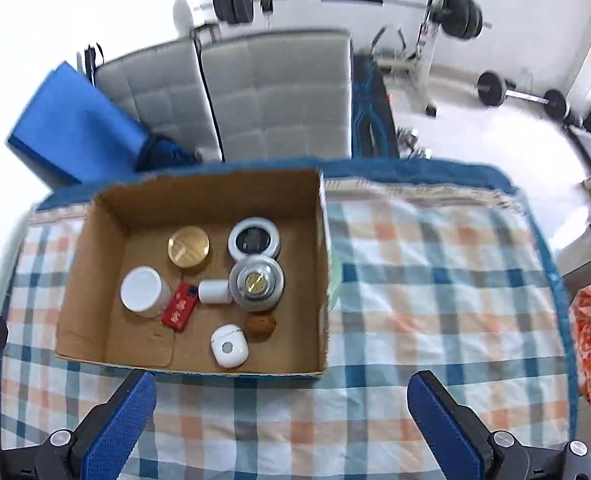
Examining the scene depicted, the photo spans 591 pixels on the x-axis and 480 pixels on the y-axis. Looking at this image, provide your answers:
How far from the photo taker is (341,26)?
1759mm

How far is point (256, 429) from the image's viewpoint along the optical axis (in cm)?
33.8

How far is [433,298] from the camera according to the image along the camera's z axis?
41.9cm

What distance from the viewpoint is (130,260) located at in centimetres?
46.5

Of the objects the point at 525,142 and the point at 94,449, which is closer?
the point at 94,449

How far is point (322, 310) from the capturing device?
1.179 feet

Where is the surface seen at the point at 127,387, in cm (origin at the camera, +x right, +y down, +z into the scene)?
(-5.8, 4.9, 8.6)

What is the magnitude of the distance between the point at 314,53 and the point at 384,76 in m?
1.603

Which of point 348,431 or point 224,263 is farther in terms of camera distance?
point 224,263

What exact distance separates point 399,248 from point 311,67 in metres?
0.561

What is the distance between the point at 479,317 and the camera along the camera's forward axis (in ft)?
1.310

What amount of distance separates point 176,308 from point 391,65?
225.5 centimetres

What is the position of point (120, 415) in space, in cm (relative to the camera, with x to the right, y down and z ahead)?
(-5.5, 5.3, 7.4)

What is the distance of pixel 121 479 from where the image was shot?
290 mm

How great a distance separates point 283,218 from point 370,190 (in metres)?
0.153

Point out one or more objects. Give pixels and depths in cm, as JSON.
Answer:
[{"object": "white-and-black round tin", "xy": [254, 243], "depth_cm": 43.7}, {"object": "open cardboard box", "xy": [82, 264], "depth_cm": 36.6}, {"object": "gold-lidded tin", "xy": [188, 247], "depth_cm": 44.0}, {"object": "red pack", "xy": [180, 313], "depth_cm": 41.0}, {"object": "white jar", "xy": [140, 289], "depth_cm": 39.7}, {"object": "silver tin", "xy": [257, 283], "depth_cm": 37.1}]

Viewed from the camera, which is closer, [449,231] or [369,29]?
[449,231]

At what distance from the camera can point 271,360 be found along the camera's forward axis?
38.3 centimetres
